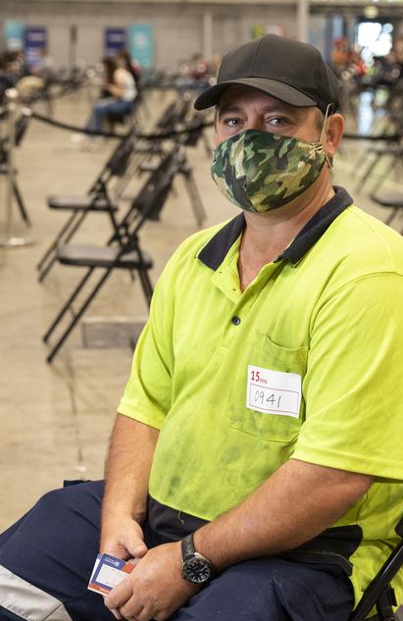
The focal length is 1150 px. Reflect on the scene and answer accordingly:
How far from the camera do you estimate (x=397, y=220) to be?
9.53 m

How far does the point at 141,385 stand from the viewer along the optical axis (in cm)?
206

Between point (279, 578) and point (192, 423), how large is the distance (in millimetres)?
302

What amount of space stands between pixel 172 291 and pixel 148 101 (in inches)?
1015

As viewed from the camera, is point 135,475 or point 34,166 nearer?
point 135,475

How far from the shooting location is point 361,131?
17882mm

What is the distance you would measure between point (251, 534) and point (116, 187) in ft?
29.5

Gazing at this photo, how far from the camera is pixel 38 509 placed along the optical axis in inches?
78.3

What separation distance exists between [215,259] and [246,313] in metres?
0.16

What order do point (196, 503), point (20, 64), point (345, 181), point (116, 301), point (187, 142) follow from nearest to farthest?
1. point (196, 503)
2. point (116, 301)
3. point (187, 142)
4. point (345, 181)
5. point (20, 64)

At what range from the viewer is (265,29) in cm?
3219

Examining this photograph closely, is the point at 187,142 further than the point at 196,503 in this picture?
Yes

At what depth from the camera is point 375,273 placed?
1705mm

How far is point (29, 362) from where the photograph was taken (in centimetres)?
513

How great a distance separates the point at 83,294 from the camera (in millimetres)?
6492

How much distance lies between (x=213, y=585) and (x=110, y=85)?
44.1 ft

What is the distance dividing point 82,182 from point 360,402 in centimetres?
1018

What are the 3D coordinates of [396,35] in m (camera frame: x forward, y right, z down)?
(34.06, 5.76, -8.09)

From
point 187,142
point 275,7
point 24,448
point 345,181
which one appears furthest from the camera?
point 275,7

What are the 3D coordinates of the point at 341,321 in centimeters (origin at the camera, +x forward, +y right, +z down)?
(169, 21, 2)

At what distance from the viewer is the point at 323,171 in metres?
1.89

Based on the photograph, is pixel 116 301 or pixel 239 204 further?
pixel 116 301

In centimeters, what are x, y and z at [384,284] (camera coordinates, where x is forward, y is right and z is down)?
(170, 27, -4)
